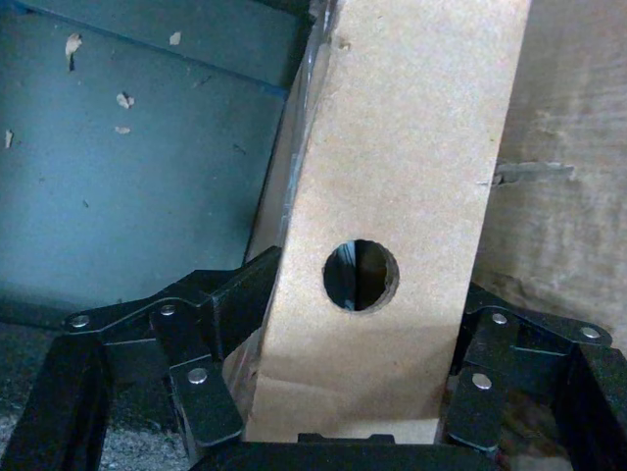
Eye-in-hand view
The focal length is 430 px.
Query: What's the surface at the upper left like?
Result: Blue-grey, with small pale scraps on it
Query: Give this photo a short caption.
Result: Black gripper around a brown cardboard box
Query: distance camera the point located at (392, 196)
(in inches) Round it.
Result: 5
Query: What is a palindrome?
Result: It's a word or phrase that reads the same forwards and backwards, such as "level".
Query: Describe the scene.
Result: A black gripper has its jaws on either side of a brown cardboard box with a round hole in it. To the left is a blue-grey surface dotted with small pale scraps, and to the right is a scuffed brown surface with a tear or gouge in it.
